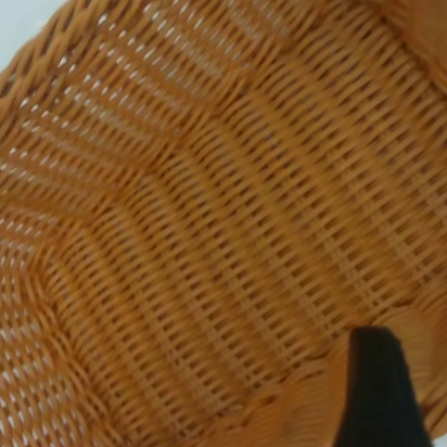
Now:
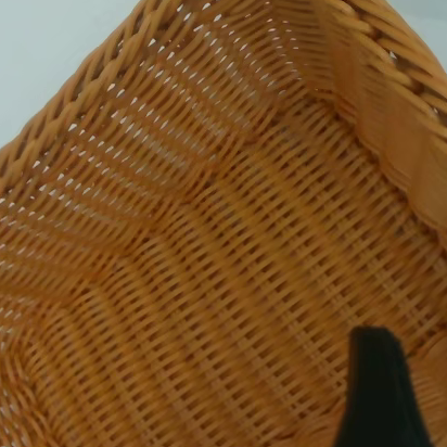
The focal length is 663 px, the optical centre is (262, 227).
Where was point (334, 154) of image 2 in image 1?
[379, 61]
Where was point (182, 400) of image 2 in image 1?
[210, 320]
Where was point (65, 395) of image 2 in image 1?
[87, 315]
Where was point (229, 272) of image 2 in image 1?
[261, 188]
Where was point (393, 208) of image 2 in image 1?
[441, 118]
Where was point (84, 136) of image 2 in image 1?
[113, 31]
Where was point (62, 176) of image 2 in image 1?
[88, 78]
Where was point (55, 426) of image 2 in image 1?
[77, 347]
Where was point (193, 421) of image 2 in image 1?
[221, 341]
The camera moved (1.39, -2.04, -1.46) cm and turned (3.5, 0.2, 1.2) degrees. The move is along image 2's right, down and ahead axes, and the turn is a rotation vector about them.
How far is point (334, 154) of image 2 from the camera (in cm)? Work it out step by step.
Same point in image 1: (379, 61)
Lens distortion: small
Without the rotation = (379, 61) rotated by (-3.5, -0.2, -1.2) degrees = (372, 101)
Shift in y = 101 - 154 = -53 px
Pixels from centre = 101 - 227 = -126 px
Depth = (focal length × move down - pixels from centre × move ahead) / shift = (663 × (-2.04) - (-126) × (-1.46)) / (-53) = (-1352.52 - 183.96) / (-53) = -1536.48 / (-53) = 29.0 cm
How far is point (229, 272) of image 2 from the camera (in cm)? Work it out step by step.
Same point in image 1: (261, 188)
Lens distortion: small
Without the rotation = (261, 188) rotated by (-3.5, -0.2, -1.2) degrees = (258, 229)
Shift in y = 229 - 272 = -43 px
Pixels from centre = 229 - 227 = 2 px
Depth = (focal length × move down - pixels from centre × move ahead) / shift = (663 × (-2.04) - 2 × (-1.46)) / (-43) = (-1352.52 - (-2.92)) / (-43) = -1349.6 / (-43) = 31.4 cm
